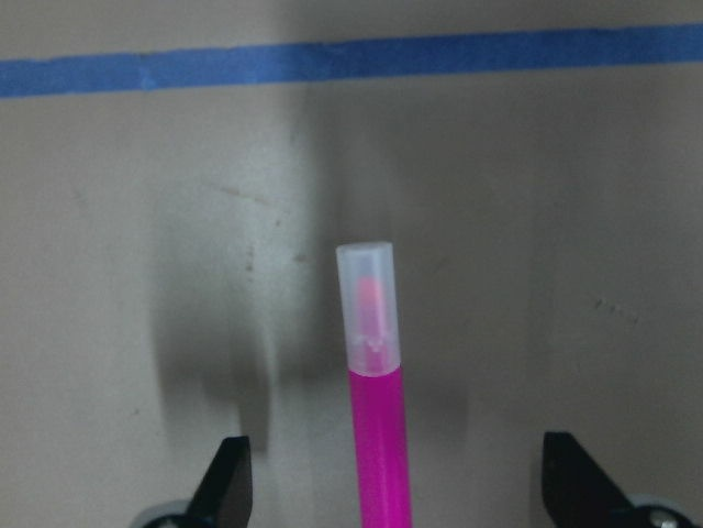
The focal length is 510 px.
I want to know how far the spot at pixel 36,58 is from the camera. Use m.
0.14 m
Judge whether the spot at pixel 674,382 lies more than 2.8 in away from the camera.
yes
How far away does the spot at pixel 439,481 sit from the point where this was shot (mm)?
163 mm
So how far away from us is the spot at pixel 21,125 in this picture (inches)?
6 in
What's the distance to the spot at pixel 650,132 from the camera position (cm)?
14 cm
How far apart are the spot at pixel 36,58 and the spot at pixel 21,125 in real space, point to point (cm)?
2 cm
